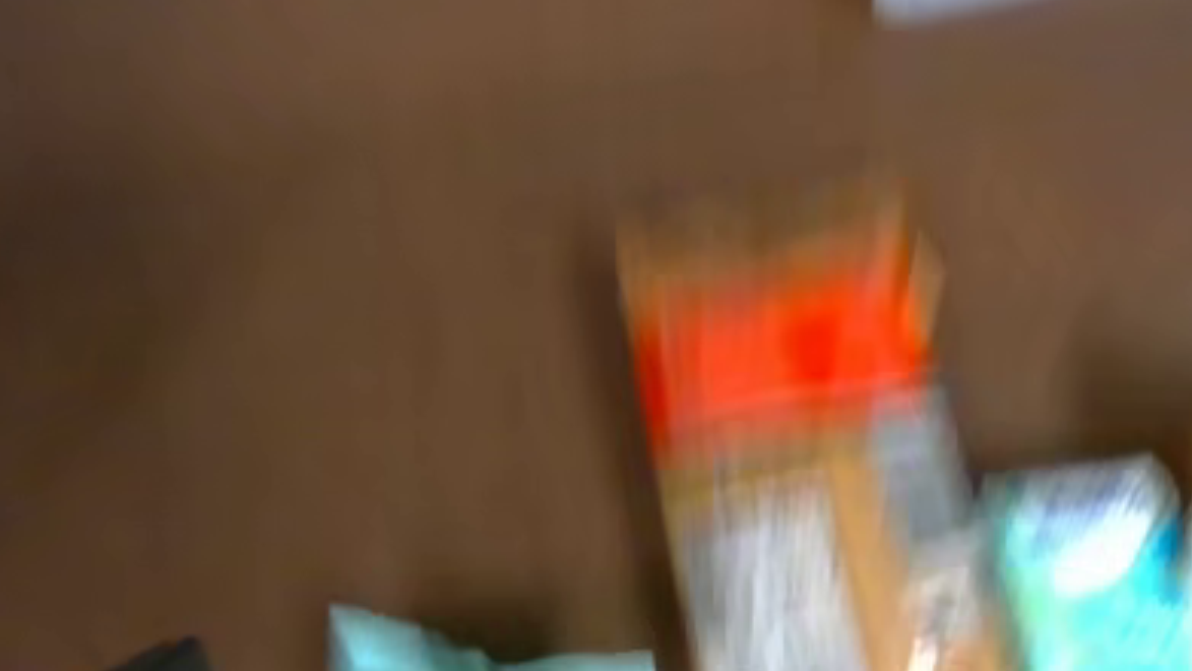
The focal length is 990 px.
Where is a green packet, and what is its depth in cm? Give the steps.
Position in the image: (1083, 516)
Endpoints: (1013, 639), (1187, 612)
Span in pixels = sqrt((1187 - 1013)^2 + (639 - 612)^2) = 176 px
Physical span ≈ 4.7 cm
Distance from the camera = focal length * physical span / span in pixels = 990 * 4.7 / 176 = 26.4 cm
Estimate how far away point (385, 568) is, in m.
0.289
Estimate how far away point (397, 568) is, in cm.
28.9
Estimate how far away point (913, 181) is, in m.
0.328
